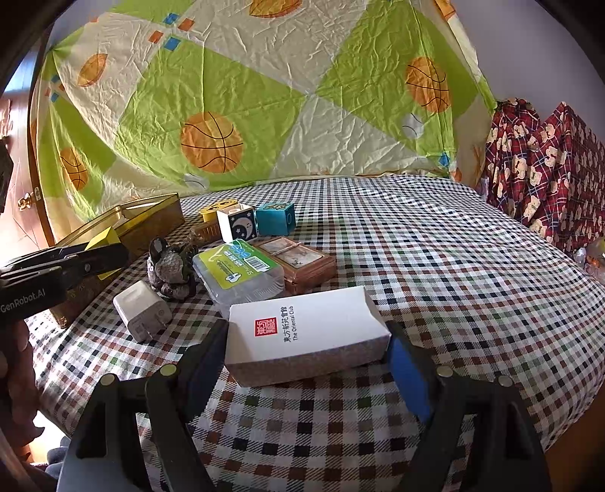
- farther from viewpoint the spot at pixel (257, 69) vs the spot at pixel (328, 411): The spot at pixel (257, 69)
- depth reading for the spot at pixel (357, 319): 10.5 cm
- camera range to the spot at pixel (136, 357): 11.7 cm
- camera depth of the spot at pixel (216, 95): 39.6 cm
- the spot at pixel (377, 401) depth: 9.1 cm
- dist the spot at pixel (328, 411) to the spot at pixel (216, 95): 57.4 cm
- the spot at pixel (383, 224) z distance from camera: 27.4 cm
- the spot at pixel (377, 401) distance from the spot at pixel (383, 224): 22.4 cm
